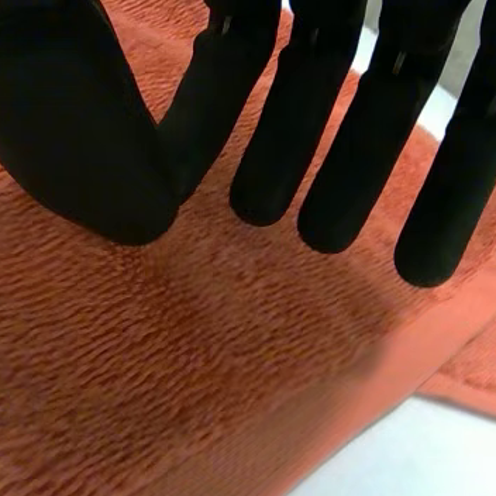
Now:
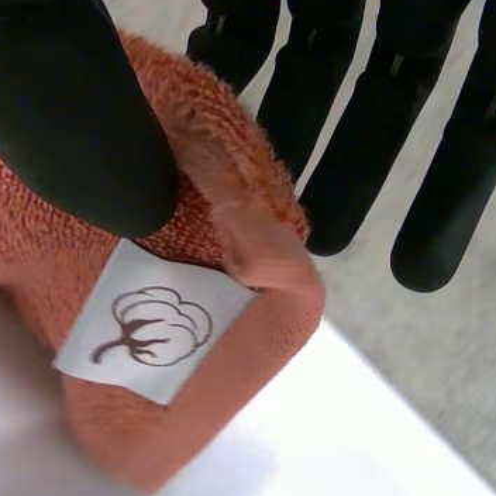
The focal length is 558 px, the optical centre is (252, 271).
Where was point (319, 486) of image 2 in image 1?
out of view
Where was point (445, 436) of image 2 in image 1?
out of view
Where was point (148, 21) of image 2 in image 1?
out of view
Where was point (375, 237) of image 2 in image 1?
out of view
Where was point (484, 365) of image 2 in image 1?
out of view
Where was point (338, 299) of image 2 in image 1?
out of view
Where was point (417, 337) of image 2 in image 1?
out of view
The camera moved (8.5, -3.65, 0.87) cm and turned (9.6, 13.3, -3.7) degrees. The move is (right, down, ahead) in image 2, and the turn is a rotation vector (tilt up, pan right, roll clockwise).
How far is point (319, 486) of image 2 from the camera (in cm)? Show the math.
In image 1: out of view, so can't triangulate
Estimated depth ≈ 33.0 cm
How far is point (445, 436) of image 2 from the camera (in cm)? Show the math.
In image 1: out of view, so can't triangulate
Estimated depth ≈ 56.1 cm
